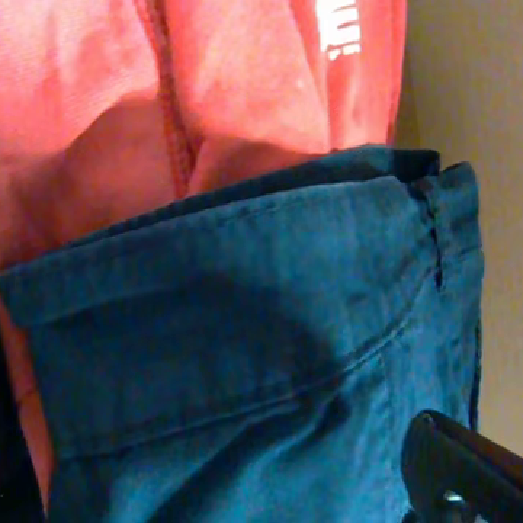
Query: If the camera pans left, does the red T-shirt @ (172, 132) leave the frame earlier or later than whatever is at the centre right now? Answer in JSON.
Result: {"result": "later"}
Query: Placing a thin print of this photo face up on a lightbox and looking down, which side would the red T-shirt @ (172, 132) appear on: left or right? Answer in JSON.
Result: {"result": "left"}
